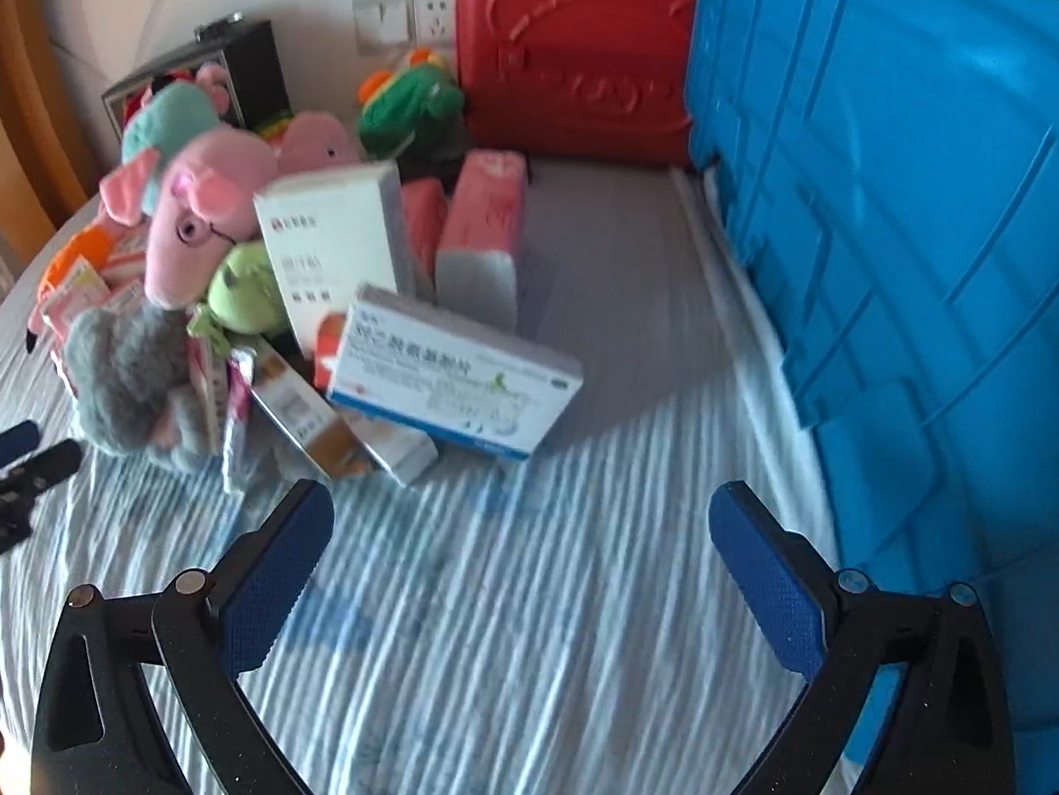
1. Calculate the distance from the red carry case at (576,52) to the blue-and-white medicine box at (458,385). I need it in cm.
~32.5 cm
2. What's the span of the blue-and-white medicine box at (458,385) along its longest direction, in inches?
That's around 4.7 in.
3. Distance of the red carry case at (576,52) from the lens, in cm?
Its depth is about 35.3 cm.
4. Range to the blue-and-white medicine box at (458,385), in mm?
Maybe 226 mm.
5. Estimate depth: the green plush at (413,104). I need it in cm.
Roughly 39.4 cm.
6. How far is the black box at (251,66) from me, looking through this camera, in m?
Roughly 0.430 m from the viewpoint.
